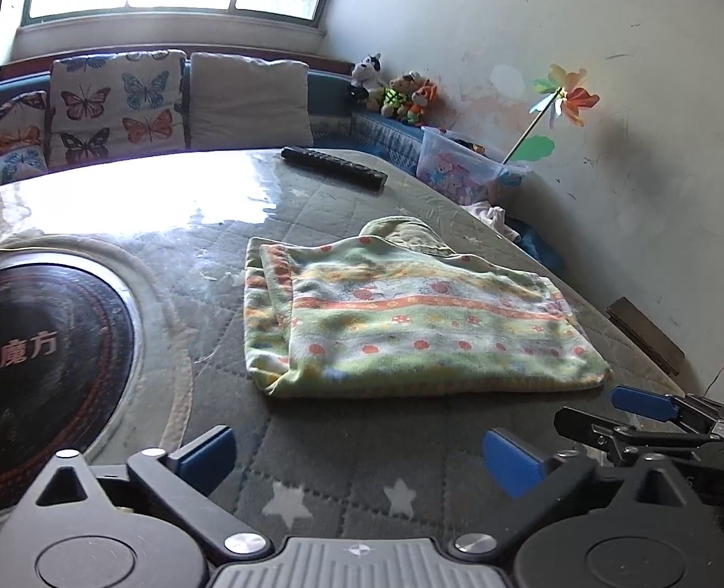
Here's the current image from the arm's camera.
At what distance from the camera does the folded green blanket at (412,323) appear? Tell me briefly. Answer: Roughly 0.267 m from the viewpoint.
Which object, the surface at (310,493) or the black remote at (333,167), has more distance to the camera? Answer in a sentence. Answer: The black remote at (333,167) sits farther back.
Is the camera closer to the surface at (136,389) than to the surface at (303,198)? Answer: Yes.
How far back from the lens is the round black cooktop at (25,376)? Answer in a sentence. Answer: It's about 0.173 m away.
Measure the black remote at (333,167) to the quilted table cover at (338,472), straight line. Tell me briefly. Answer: Close to 0.467 m.
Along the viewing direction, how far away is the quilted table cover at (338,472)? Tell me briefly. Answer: Approximately 0.189 m.
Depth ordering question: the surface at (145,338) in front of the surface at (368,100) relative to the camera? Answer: Yes.
